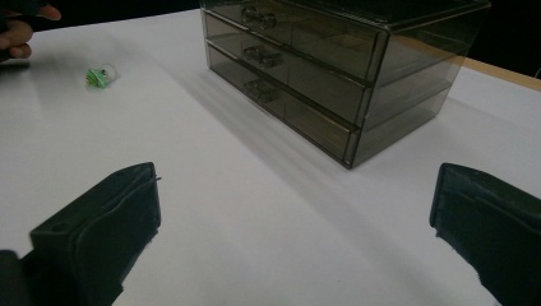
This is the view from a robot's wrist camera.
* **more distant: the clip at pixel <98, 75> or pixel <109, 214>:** The clip at pixel <98, 75>.
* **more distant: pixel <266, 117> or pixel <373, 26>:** Pixel <266, 117>.
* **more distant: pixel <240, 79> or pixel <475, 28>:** Pixel <240, 79>.
